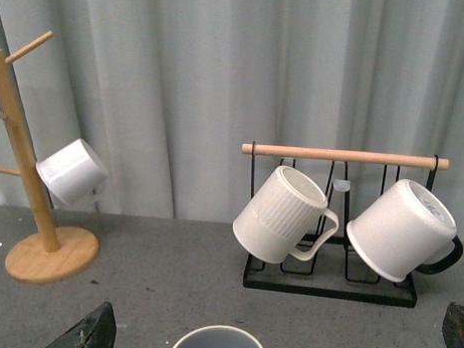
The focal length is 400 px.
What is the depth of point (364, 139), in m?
0.632
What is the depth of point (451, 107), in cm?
59.0
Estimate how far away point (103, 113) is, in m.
0.601
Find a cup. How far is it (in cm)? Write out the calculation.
Location: (290, 202)
Edge pixels: (258, 258), (317, 186)
Span in pixels = √((317 − 258)² + (258 − 186)²) = 93 px
True span ≈ 11.2 cm
Distance from the camera = focal length × true span / span in pixels = 400 × 11.2 / 93 = 48.2 cm
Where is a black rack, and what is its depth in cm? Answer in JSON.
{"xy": [336, 274], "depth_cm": 56.4}
